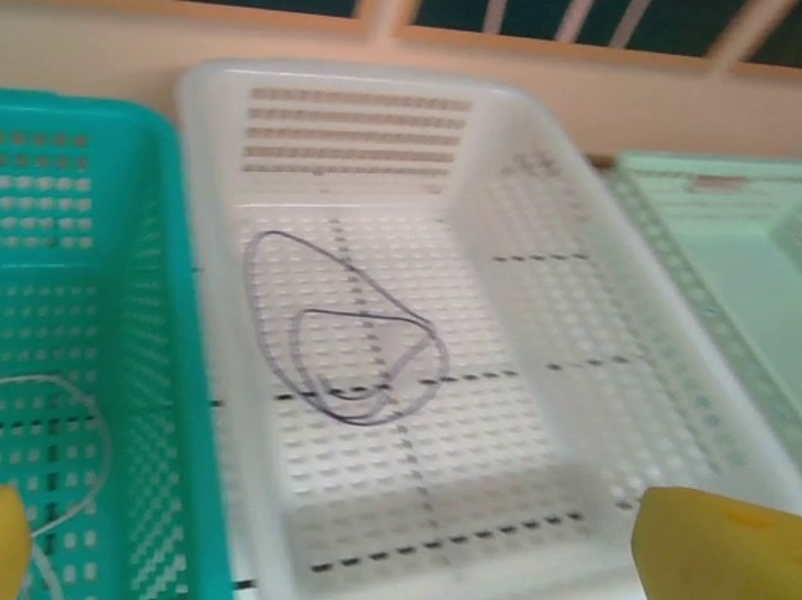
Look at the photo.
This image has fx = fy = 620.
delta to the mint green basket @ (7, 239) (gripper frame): Left 0.193 m / down 0.065 m / forward 0.275 m
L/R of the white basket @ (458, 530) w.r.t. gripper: Right
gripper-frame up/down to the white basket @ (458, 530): Down 0.199 m
